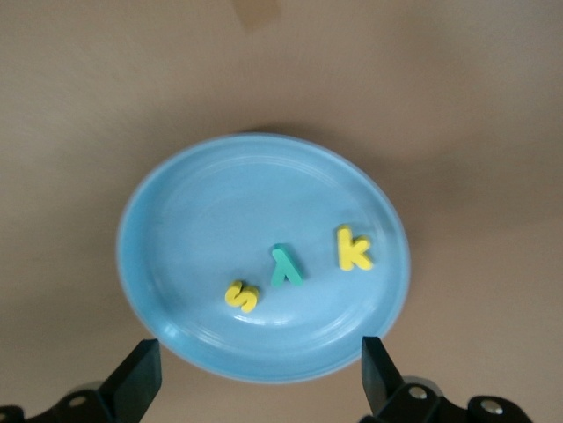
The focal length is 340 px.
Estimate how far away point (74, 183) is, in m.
0.24
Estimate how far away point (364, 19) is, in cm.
18.9
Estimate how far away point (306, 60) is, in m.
0.20
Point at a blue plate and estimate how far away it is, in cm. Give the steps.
Pixel: (194, 211)
Edges: (117, 258), (409, 258)
Span in pixels = 409 - 117 = 292 px
Actual span: about 19.7 cm
Depth = focal length * actual span / span in pixels = 340 * 19.7 / 292 = 22.9 cm
